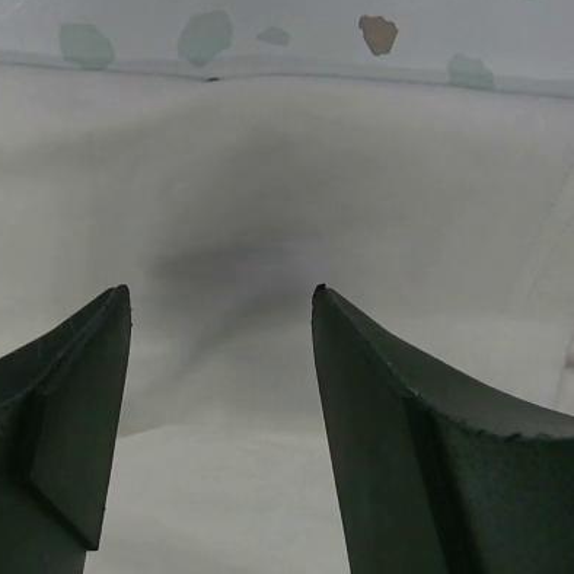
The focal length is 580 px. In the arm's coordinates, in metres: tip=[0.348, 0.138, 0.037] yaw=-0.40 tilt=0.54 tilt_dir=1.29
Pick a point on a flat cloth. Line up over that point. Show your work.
Flat cloth: pixel (213, 197)
Going straight down, the gripper lands at: (226, 262)
Gap right in the image ≈ -0.003 m
Gap up in the image ≈ 0.020 m
Image right, in the arm's axes = (cos(yaw), sin(yaw)) = (cos(-0.40), sin(-0.40)) = (0.921, -0.389)
Image up, in the arm's axes = (-sin(yaw), cos(yaw)) = (0.389, 0.921)
Move = gap right · image right + gap up · image up = -0.003 · (0.921, -0.389) + 0.020 · (0.389, 0.921) = (0.005, 0.020) m
Goal = tip + move = (0.348, 0.138) + (0.005, 0.020) = (0.353, 0.158) m
Distance to move = √(0.005² + 0.020²) = 0.021 m
Already lined up (within 0.02 m)? 0.021 ≥ 0.02, so no
